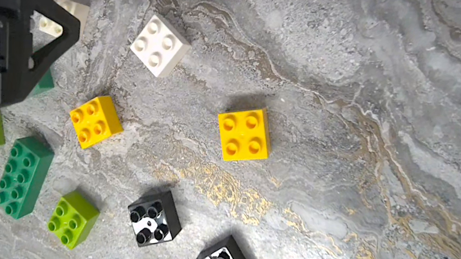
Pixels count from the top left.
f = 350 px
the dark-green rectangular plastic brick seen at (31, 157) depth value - 309 mm
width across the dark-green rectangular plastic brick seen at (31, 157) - 35 mm
